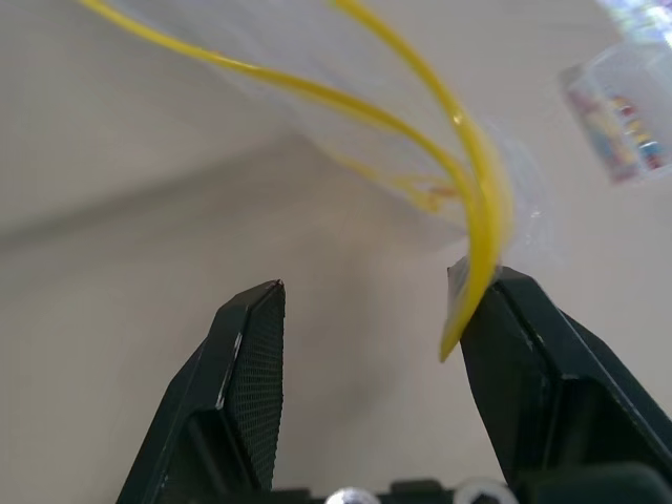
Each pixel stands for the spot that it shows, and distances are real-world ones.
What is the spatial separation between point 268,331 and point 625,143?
0.947ft

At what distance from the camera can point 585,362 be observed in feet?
0.203

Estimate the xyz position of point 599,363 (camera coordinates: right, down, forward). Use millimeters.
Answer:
(40, 17, 62)

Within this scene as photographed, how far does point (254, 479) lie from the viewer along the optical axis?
0.070m

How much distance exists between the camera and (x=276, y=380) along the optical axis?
88mm

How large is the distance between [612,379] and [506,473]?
25 millimetres

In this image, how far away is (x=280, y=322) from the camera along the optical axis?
9.4cm

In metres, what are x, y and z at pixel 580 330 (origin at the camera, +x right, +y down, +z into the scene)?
(0.040, 0.013, 0.066)

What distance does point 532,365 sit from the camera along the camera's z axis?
0.064m

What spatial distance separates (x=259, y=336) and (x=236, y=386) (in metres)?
0.014

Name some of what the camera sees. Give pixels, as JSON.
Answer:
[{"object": "strip", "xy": [477, 264]}]

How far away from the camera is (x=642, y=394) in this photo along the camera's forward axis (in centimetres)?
6.0

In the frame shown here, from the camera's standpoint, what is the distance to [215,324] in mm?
75

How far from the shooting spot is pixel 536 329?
65mm

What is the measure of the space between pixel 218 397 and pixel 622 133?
1.021ft
